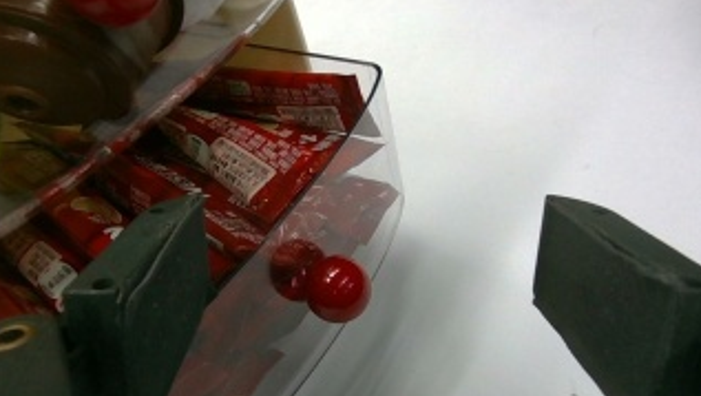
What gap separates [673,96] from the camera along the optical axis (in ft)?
0.751

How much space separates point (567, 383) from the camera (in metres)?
0.152

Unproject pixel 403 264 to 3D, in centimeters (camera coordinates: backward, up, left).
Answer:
(-19.5, -2.7, -2.1)

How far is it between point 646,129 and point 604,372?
0.582 ft

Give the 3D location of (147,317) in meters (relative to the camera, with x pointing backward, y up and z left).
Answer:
(-0.070, -0.018, 0.030)

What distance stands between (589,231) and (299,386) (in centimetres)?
11.5

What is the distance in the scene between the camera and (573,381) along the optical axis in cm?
15.2

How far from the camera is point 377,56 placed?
303 millimetres

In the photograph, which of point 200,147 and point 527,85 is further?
point 527,85

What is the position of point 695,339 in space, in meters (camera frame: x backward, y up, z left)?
(-0.065, -0.019, -0.046)

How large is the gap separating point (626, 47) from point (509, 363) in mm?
195

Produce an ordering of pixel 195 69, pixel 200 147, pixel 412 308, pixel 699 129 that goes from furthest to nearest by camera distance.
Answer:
pixel 699 129
pixel 412 308
pixel 200 147
pixel 195 69

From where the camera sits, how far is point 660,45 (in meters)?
0.257

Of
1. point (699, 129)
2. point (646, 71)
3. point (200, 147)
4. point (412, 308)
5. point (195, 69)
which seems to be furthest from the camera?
point (646, 71)

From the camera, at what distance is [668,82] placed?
23.6 cm

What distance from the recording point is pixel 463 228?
0.200m

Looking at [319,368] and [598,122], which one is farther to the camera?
[598,122]

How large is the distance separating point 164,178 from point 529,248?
0.444ft

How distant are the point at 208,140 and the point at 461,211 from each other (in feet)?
0.358

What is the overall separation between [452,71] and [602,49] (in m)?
0.081

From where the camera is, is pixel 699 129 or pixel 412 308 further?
pixel 699 129

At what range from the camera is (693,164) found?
20.0cm

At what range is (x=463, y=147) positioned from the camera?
23.3cm
